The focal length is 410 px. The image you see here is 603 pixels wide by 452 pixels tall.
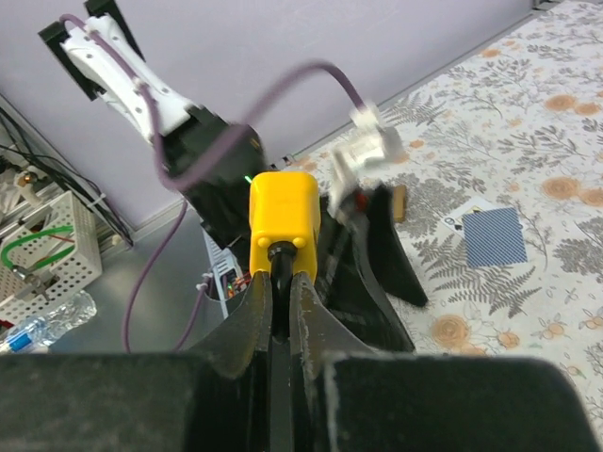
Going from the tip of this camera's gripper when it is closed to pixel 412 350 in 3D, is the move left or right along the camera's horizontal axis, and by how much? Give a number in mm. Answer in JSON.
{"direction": "right", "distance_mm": 93}

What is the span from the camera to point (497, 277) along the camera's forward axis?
0.465 metres

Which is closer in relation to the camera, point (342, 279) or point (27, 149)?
point (342, 279)

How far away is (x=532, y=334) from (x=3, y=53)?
2.734 feet

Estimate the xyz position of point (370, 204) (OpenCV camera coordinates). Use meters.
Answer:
(0.064, -0.019, 0.381)

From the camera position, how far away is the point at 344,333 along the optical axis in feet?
0.290

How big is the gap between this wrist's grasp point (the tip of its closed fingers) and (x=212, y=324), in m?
0.477

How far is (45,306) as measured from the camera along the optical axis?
2.435 ft

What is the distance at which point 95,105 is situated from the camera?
0.717 m

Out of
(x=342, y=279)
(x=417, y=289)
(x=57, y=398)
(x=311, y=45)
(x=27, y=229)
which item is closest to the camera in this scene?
(x=57, y=398)

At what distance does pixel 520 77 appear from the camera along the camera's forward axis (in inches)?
27.48

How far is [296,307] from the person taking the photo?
0.106m

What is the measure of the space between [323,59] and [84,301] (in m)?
0.655

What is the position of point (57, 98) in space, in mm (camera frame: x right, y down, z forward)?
(-426, -222, 690)

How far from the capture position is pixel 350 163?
1.016ft

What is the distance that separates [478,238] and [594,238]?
116mm

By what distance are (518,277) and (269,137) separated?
0.575m

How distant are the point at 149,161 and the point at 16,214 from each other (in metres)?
0.742

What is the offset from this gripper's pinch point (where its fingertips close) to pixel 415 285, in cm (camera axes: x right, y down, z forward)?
(11.4, 3.7, 24.0)

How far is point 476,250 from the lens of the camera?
0.501 meters

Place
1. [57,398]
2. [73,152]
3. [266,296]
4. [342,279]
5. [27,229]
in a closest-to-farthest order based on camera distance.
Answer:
[57,398] < [266,296] < [342,279] < [73,152] < [27,229]

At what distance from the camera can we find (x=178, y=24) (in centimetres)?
70.2

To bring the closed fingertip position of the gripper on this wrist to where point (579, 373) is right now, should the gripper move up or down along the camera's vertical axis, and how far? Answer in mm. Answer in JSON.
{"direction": "down", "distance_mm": 112}

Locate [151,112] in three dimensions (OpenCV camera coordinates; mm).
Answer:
(-136, -102, 362)

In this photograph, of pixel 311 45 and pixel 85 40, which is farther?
pixel 311 45

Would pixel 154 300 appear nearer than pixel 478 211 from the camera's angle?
No

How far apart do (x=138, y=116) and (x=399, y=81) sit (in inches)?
26.79
